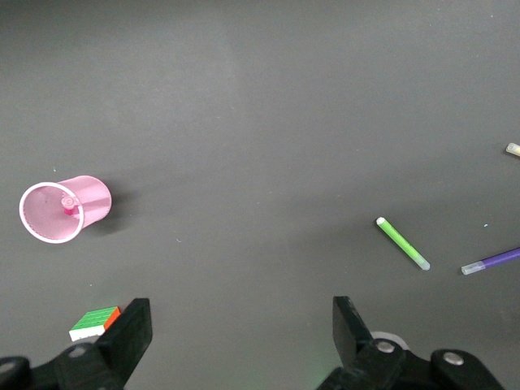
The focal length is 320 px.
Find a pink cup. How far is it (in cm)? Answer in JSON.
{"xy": [57, 210], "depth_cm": 50.4}
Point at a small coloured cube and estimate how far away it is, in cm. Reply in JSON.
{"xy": [96, 321], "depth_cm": 54.1}
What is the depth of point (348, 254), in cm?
56.4
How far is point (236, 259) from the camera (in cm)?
56.6
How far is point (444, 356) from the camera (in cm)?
9.8
